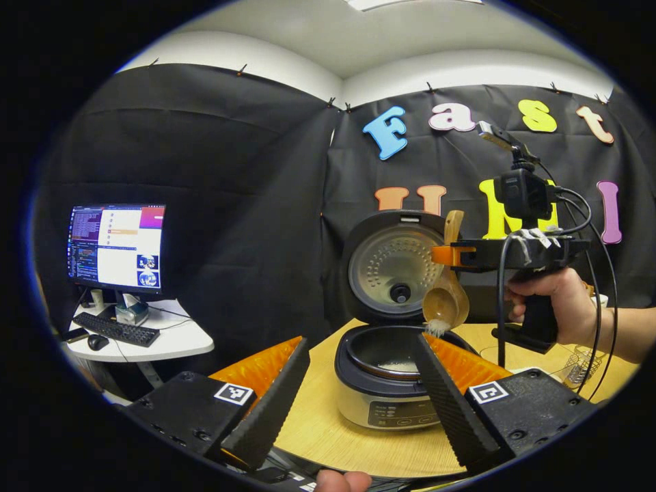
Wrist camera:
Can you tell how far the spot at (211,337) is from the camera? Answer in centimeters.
77 centimeters.
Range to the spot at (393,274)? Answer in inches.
15 inches.
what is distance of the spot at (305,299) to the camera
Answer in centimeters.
100 centimeters.
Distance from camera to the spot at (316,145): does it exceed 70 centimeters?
Yes.
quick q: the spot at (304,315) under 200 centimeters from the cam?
Yes.
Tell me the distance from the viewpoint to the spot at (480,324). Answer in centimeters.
61 centimeters.
